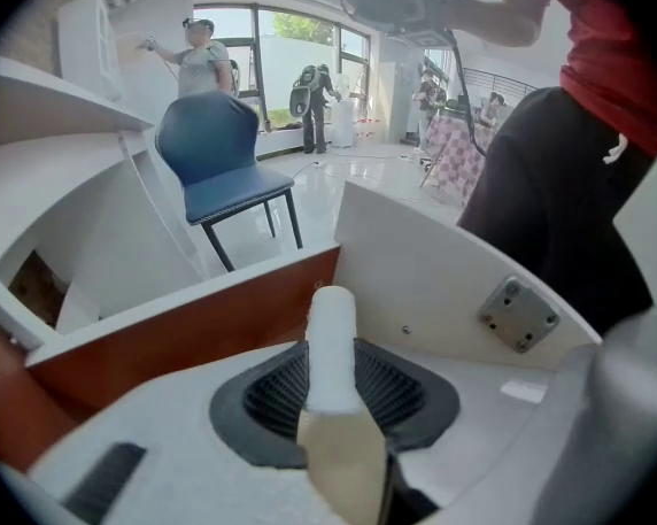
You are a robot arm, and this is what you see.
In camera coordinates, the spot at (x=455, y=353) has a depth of 0.103 m.
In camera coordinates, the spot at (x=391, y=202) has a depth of 0.113 m.
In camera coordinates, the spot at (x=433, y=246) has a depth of 0.100 m.
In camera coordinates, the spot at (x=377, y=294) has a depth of 0.148 m.
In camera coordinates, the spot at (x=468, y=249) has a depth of 0.086 m.
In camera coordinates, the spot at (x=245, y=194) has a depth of 0.522 m.
